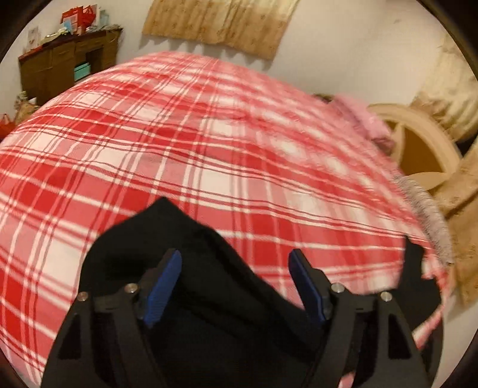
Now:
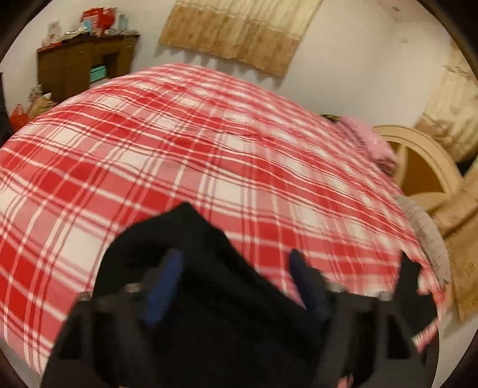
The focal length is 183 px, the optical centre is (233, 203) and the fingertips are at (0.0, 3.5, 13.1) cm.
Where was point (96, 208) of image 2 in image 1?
[73, 216]
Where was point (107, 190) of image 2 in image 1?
[84, 195]
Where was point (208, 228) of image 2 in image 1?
[196, 226]
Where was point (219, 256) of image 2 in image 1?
[211, 257]
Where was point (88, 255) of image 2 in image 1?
[68, 268]
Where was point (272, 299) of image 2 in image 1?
[268, 304]
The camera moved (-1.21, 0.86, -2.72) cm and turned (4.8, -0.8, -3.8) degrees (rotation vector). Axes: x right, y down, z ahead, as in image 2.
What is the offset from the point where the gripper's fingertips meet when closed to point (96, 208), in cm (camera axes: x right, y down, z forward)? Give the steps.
Same point in image 1: (73, 216)
Lens distortion: too large to triangulate
Depth ≈ 17.2 cm
Right of the camera ≈ -16.2 cm
Down from the camera ≈ 0.6 cm
Offset = (right, down, depth) - fingertips = (-16.2, 0.6, 17.2) - (0.0, 3.5, 13.1) = (-16.2, -2.9, 4.1) cm
Between the fingers? no
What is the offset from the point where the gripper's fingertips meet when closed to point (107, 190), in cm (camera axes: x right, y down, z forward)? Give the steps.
Same point in image 1: (84, 195)
Lens distortion: too large to triangulate
Depth ≈ 19.3 cm
Right of the camera ≈ -16.0 cm
Down from the camera ≈ -1.6 cm
Offset = (right, down, depth) - fingertips = (-16.0, -1.6, 19.3) - (0.0, 3.5, 13.1) = (-16.0, -5.1, 6.2) cm
Between the fingers? no
